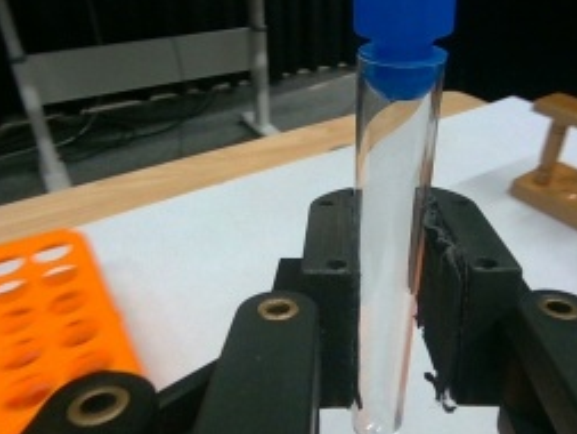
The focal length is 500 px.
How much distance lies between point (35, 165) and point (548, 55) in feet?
5.328

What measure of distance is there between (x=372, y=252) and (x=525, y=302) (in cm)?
2.4

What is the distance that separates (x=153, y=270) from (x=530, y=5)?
3.765 ft

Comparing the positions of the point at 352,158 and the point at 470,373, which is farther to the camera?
the point at 352,158

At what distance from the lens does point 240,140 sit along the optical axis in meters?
1.901

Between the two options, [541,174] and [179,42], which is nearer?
[541,174]

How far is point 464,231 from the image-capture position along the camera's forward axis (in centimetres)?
8.3

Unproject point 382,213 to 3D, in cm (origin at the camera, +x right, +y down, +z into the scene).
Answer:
(1.4, -0.1, 7.3)

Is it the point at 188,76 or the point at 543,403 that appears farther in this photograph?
the point at 188,76

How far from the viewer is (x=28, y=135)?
1.961 m

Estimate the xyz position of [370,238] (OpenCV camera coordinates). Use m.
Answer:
(0.013, 0.003, 0.076)

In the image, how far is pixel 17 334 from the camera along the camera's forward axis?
23.1 cm

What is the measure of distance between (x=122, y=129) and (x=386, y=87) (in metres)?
2.063

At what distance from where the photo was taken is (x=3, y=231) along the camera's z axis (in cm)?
41.0

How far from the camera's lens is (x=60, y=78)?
1.571 meters

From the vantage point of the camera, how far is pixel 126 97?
2128 millimetres

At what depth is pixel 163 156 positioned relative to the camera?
1804 millimetres

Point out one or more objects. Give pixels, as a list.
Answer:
- clear test tube [395, 238]
